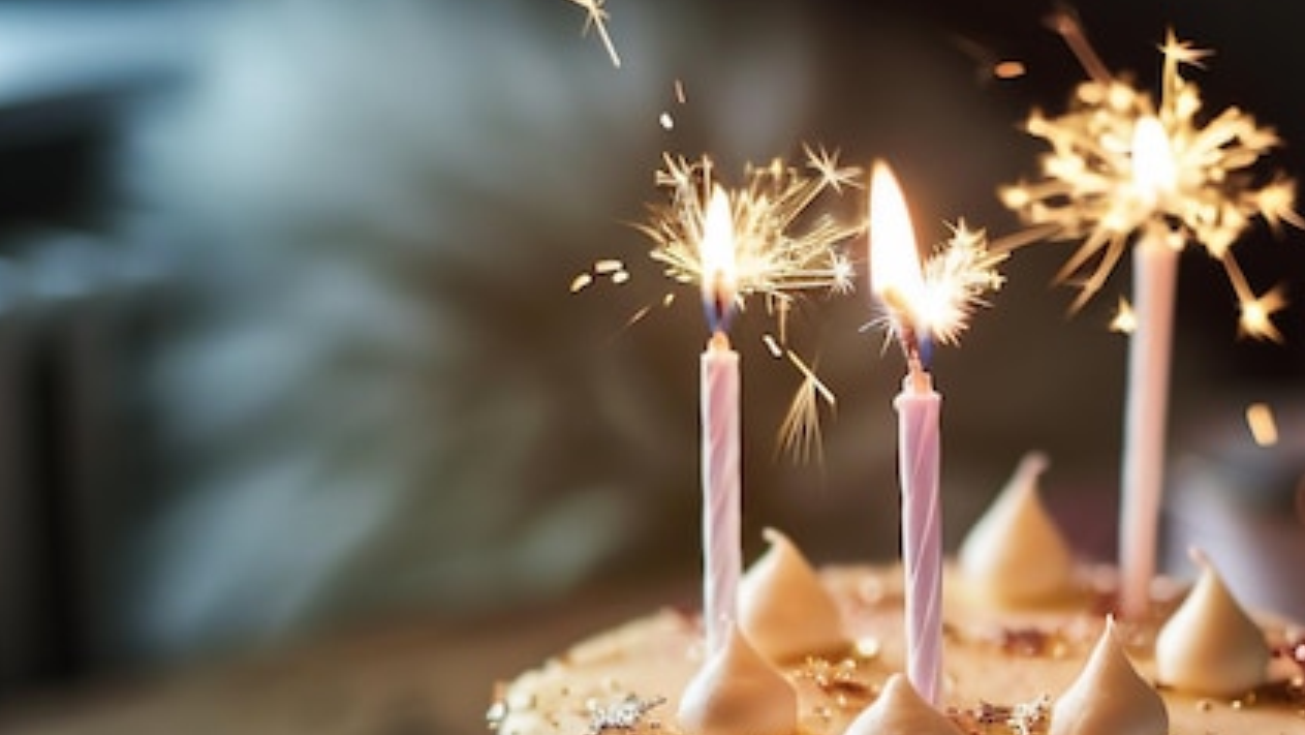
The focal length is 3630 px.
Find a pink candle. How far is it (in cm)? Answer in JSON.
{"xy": [912, 426], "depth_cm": 62.0}
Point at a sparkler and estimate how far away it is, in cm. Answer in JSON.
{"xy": [1151, 215], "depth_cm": 70.1}
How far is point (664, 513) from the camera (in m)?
1.235
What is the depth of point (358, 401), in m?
1.274
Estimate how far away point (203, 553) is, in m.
1.260
